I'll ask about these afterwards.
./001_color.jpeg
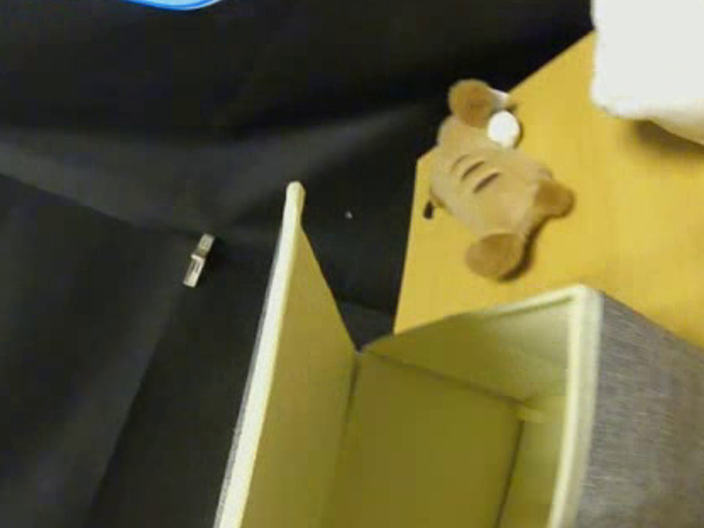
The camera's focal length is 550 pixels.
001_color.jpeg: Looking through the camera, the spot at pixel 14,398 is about 85.2 cm away.
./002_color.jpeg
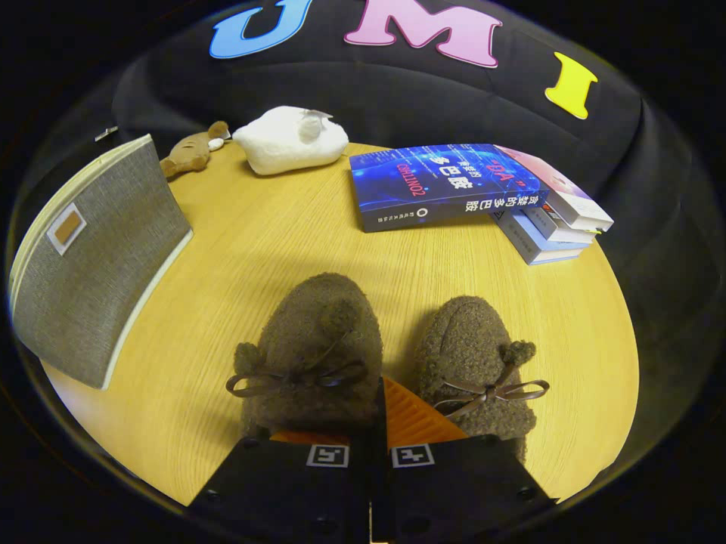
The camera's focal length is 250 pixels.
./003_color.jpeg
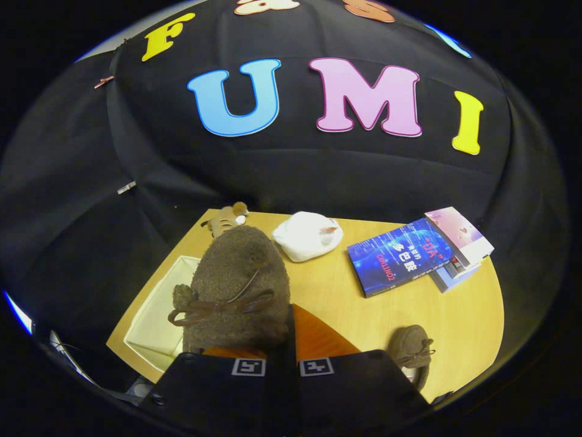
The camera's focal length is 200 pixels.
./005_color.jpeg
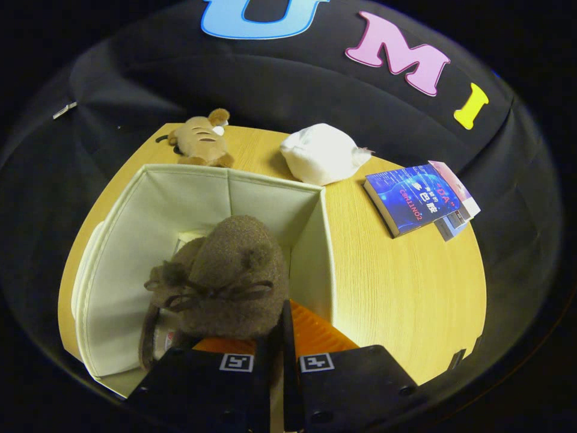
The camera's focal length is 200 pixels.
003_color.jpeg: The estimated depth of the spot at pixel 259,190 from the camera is 79.6 cm.
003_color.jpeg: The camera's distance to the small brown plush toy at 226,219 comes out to 66.5 cm.
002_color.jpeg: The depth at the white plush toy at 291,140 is 31.6 cm.
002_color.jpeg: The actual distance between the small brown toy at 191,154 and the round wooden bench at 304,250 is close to 40.8 cm.
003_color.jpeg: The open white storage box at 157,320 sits 29.0 cm from the camera.
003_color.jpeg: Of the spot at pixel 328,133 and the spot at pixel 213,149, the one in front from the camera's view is the spot at pixel 328,133.
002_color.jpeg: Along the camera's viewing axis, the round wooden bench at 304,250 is 27.6 cm out.
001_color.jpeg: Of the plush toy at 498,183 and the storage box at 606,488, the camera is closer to the storage box.
